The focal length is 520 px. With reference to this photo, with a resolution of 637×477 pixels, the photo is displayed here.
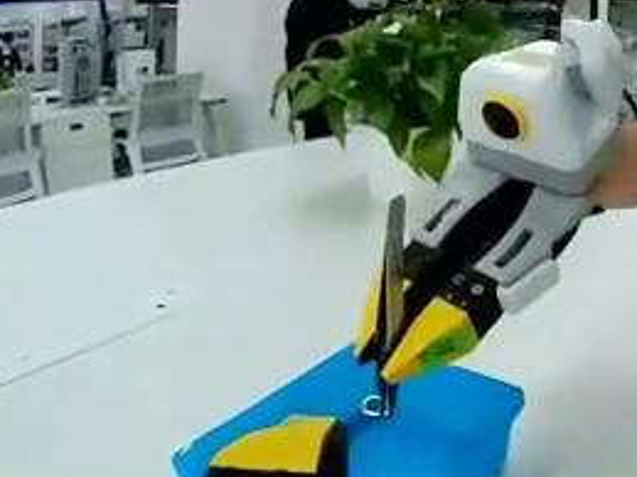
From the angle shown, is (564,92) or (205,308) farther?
(205,308)

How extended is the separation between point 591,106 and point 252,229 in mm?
563

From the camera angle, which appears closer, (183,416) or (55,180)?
(183,416)

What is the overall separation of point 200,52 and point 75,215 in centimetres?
295.9

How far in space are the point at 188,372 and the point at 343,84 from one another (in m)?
0.492

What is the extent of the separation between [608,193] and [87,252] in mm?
639

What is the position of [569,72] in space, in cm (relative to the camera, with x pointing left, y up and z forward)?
(-11.5, 7.9, 21.5)

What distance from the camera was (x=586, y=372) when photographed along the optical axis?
1.178ft

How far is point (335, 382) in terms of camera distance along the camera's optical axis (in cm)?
32.9

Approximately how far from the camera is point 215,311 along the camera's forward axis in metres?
0.512

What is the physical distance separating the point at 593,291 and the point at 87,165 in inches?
100.29

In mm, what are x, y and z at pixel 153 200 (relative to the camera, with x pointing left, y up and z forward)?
(299, 60, 898)

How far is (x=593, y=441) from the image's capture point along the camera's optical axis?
28.6 cm

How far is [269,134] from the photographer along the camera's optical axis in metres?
3.138

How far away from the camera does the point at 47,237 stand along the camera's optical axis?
72.9 centimetres

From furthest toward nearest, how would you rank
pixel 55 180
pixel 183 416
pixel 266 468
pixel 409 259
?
1. pixel 55 180
2. pixel 183 416
3. pixel 409 259
4. pixel 266 468

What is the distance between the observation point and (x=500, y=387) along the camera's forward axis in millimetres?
279

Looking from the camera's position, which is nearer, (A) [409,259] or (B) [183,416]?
(A) [409,259]

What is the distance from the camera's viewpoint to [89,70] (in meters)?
3.080

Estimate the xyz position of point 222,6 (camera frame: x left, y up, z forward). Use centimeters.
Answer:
(73.2, 149.8, 322.8)

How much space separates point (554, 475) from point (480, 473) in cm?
5.4

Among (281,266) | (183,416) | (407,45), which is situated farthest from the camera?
(407,45)

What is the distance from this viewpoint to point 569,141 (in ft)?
0.712
